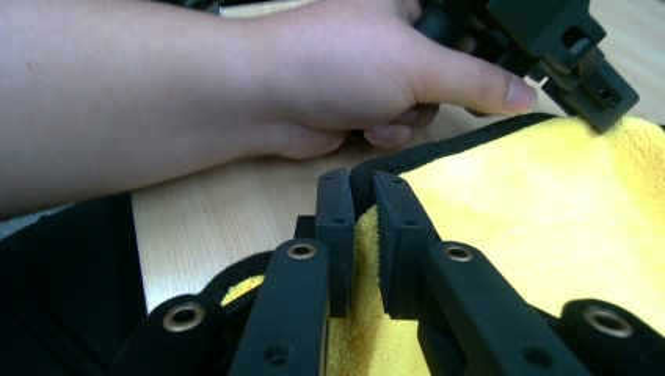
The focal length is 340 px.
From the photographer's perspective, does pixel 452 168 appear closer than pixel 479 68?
No

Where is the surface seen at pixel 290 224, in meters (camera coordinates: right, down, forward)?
(-0.022, 0.020, 0.180)

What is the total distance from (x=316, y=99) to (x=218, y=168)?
3.33 inches

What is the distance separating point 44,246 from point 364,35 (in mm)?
253

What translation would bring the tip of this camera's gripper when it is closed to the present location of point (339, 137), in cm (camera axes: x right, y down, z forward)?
(-0.5, -3.4, 6.9)

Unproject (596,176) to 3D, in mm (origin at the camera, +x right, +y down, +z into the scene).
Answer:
(138, -6, 177)

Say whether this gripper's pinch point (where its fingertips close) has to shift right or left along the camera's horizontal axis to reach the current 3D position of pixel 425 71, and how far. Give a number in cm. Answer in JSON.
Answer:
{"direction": "right", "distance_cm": 3.1}

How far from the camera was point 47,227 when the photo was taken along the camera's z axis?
0.241 m

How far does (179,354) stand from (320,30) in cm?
12.4

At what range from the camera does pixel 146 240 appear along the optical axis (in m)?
0.168

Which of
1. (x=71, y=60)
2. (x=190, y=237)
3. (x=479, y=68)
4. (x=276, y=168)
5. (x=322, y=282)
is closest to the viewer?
(x=322, y=282)

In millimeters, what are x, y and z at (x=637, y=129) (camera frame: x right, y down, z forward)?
(163, -31, 180)

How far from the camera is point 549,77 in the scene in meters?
0.189

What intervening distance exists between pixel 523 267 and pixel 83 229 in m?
0.278

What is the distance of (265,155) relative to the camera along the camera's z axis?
0.208 metres

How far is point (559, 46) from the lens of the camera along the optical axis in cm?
13.6

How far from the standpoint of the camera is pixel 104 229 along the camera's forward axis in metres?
0.245

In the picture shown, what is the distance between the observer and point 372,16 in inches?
5.41

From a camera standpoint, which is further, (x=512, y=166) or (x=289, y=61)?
(x=512, y=166)

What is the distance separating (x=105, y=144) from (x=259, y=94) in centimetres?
6.8

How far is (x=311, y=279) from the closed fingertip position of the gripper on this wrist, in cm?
5.2

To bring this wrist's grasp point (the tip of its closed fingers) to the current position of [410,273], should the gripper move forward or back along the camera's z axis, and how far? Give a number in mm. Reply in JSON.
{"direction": "back", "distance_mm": 32}

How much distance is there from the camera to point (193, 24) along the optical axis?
0.139m

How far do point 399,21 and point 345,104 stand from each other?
41 mm

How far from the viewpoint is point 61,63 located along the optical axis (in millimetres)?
125

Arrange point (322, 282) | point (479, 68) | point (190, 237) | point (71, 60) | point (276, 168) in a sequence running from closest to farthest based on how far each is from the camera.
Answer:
point (322, 282) < point (71, 60) < point (479, 68) < point (190, 237) < point (276, 168)

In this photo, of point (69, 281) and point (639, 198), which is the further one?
point (69, 281)
